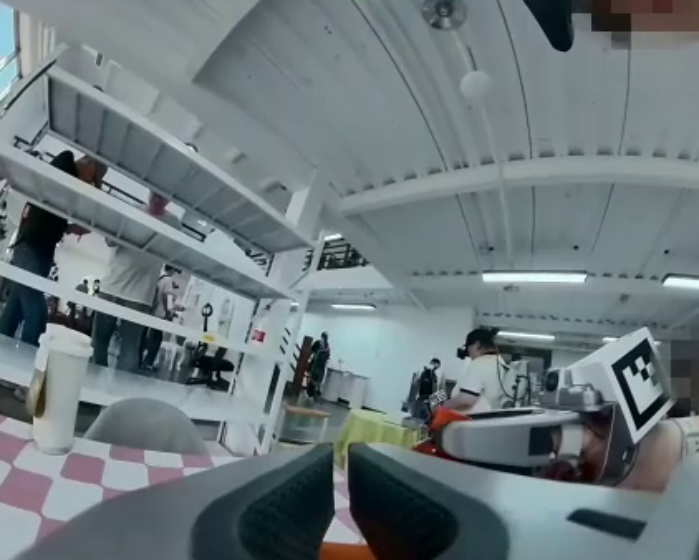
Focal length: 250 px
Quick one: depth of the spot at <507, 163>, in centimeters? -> I'd estimate 181.6 centimeters.
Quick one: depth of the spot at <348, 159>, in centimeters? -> I'd estimate 235.0 centimeters.
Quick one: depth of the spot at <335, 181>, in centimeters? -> I'd estimate 265.3 centimeters.
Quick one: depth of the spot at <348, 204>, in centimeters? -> I'd estimate 272.2 centimeters.
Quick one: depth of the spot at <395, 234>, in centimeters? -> I'd estimate 328.8 centimeters.
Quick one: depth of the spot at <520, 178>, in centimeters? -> I'd estimate 171.6 centimeters.
